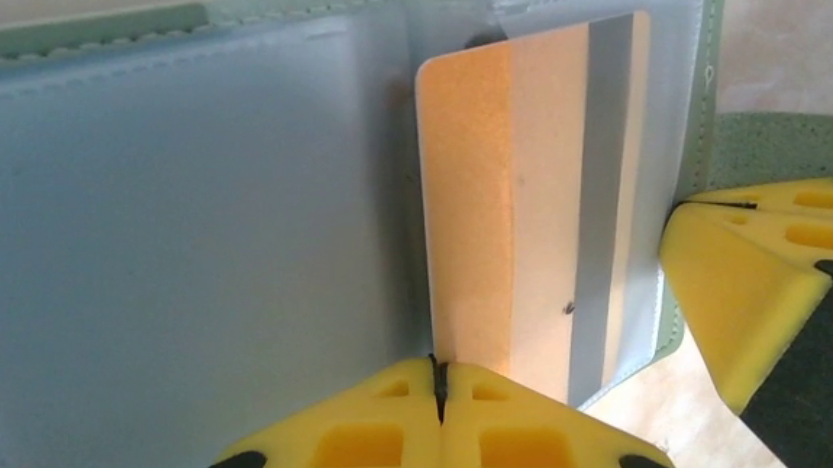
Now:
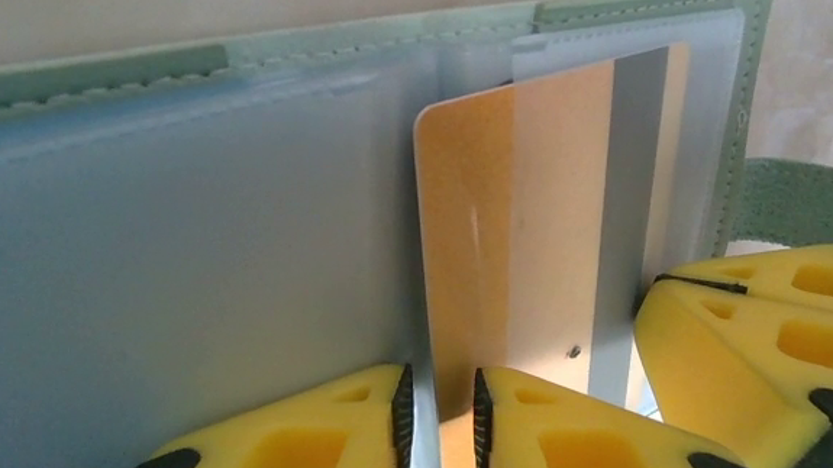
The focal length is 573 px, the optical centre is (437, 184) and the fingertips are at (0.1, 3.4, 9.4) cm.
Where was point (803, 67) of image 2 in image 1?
[755, 42]
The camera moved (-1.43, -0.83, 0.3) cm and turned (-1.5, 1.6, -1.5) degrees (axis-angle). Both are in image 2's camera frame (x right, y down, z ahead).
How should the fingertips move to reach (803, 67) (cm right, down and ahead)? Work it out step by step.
In image 1: (755, 42)
Lens distortion: small
Corrected for the turn = (755, 42) rotated by (1.5, -1.6, 1.5) degrees = (740, 36)
Shift in x = 740 - 803 = -63 px
Pixels from centre = 740 - 437 = 303 px
Depth = (focal length * move right - pixels from centre * move ahead) / shift = (573 * (-1.43) - 303 * 0.3) / (-63) = (-819.39 - 90.9) / (-63) = -910.29 / (-63) = 14.4 cm
Right of the camera = (x - centre x) * depth / focal length = (803 - 437) * 14.4 / 573 = 9.2 cm
Down from the camera = (y - centre y) * depth / focal length = (67 - 184) * 14.4 / 573 = -2.9 cm
From the fingertips = (right, down, depth) - fingertips = (9.2, -2.9, 14.4) - (0.1, 3.4, 9.4) = (9.1, -6.3, 5.0) cm
Between the fingers? no
